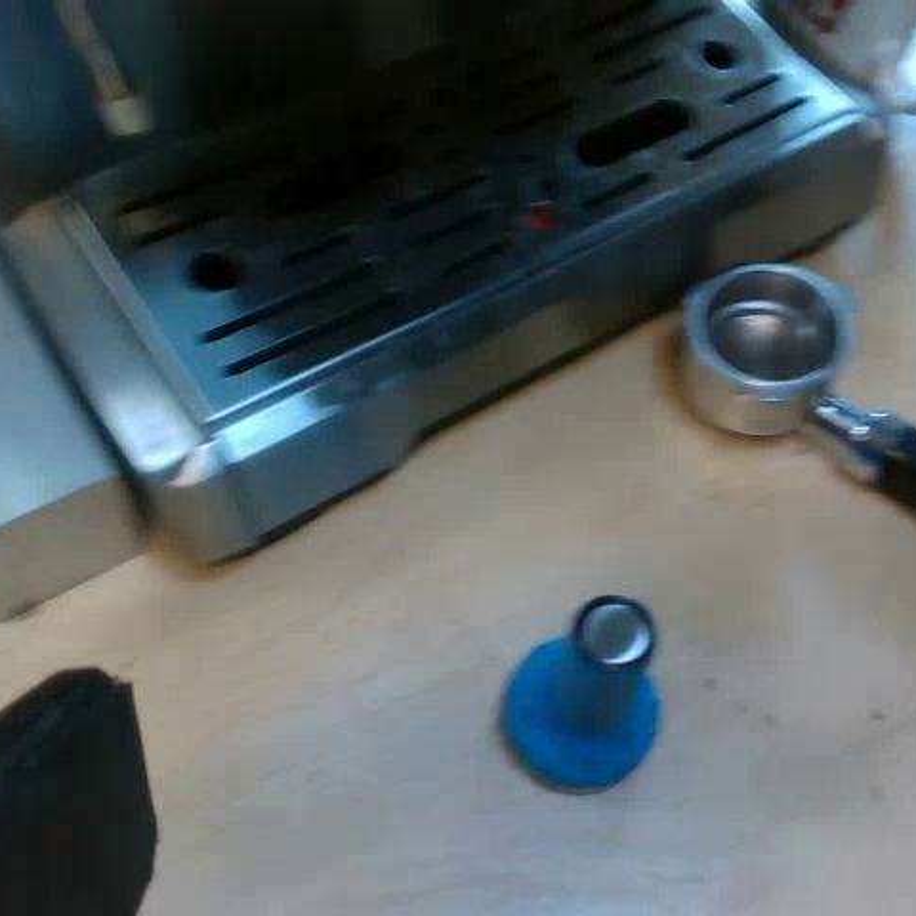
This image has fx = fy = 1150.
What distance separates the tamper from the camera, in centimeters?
Roughly 33.8 centimeters from the viewpoint.
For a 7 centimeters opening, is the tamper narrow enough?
yes
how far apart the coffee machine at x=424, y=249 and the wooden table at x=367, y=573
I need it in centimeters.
I'd say 11.4 centimeters.
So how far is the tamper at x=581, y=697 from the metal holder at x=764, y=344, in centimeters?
About 17.4 centimeters.
